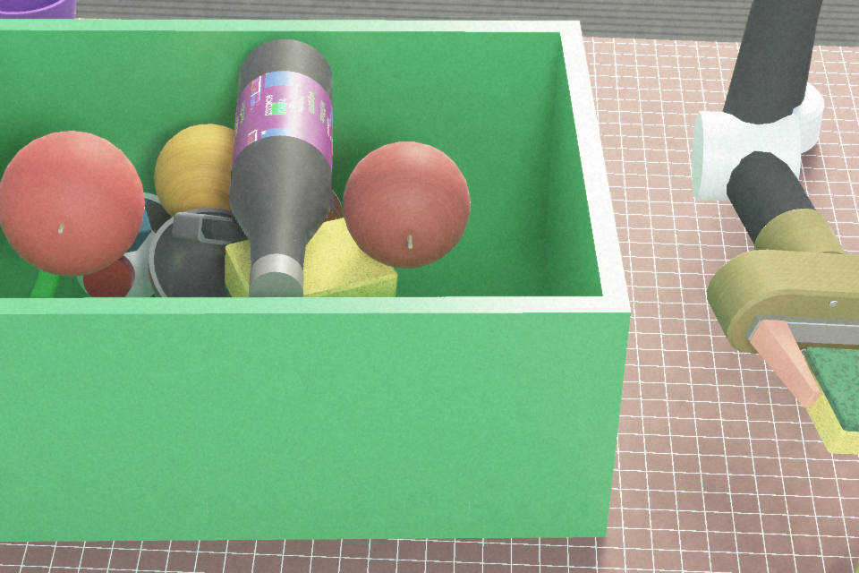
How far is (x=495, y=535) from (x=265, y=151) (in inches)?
10.28

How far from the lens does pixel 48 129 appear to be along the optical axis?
135.0 cm

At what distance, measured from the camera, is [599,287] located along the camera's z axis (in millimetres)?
1121

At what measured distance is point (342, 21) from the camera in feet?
4.331

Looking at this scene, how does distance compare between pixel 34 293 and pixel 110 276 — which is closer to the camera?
pixel 110 276

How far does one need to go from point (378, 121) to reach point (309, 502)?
0.979 ft

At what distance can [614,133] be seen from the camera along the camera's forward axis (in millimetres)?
1530

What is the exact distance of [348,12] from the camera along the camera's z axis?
3318 millimetres

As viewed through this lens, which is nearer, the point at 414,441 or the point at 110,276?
the point at 414,441

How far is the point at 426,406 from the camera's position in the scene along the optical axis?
113.0cm

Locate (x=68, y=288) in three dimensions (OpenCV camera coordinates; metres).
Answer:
(-0.241, 0.001, 1.364)

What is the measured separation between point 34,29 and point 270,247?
276 millimetres

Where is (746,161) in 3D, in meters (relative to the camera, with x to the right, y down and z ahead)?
(0.192, -0.076, 1.238)

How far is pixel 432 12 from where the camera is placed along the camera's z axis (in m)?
3.322

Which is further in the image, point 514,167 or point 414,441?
point 514,167

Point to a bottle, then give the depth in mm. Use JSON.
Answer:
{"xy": [282, 160], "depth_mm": 1177}

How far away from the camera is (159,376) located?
1110mm

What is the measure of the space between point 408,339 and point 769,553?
0.262 meters
